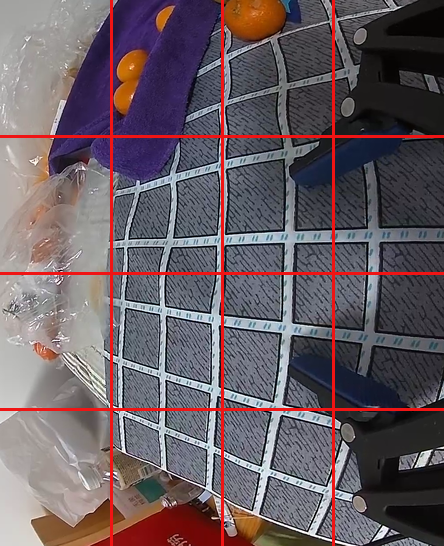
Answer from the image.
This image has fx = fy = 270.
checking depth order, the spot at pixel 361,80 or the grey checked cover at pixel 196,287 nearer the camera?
the spot at pixel 361,80
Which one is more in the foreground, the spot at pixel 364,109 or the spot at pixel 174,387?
the spot at pixel 364,109
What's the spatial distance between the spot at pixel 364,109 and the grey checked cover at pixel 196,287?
12.4 cm
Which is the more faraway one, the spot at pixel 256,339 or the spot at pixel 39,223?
the spot at pixel 39,223
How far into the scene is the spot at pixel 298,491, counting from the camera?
11.0 cm
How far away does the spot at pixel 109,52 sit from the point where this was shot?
25.0 cm
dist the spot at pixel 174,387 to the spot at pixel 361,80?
18.4 cm
